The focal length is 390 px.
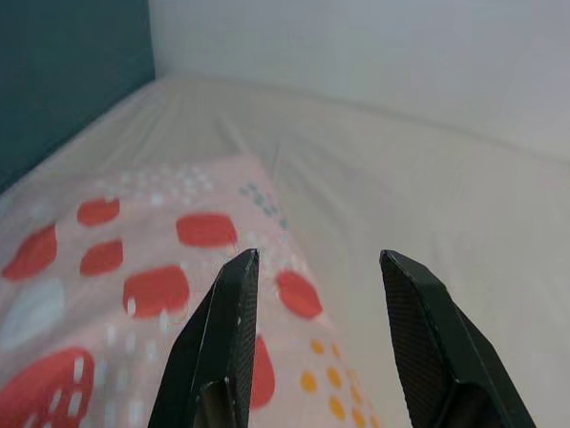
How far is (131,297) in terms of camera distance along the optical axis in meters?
0.34

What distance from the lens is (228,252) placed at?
0.40m

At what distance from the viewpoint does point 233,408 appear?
7.4 cm

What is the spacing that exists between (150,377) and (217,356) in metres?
0.24

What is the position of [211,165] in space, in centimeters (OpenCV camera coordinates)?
(-10.7, -7.0, 56.0)

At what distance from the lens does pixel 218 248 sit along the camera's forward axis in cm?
40.4

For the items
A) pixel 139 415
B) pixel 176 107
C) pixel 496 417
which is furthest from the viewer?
pixel 176 107

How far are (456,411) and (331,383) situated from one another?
264 mm

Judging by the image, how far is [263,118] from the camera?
0.89 m

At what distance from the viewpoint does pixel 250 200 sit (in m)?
0.50

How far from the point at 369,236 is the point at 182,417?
58.3 centimetres

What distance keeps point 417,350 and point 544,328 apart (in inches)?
22.17

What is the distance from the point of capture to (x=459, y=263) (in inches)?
23.62

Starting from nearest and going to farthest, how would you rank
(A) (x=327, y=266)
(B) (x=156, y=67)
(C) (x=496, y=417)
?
1. (C) (x=496, y=417)
2. (A) (x=327, y=266)
3. (B) (x=156, y=67)

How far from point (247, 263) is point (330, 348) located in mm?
282

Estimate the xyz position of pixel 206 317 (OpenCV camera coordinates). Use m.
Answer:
(-0.017, 0.022, 0.082)

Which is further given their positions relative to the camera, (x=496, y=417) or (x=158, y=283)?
(x=158, y=283)

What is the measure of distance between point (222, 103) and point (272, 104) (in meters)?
0.12

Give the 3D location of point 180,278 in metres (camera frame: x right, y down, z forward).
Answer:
(-0.098, 0.060, 0.361)

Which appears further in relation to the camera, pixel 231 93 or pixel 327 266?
pixel 231 93

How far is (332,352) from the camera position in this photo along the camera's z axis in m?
0.35

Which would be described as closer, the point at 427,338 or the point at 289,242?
the point at 427,338

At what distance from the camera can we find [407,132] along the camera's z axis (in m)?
0.90
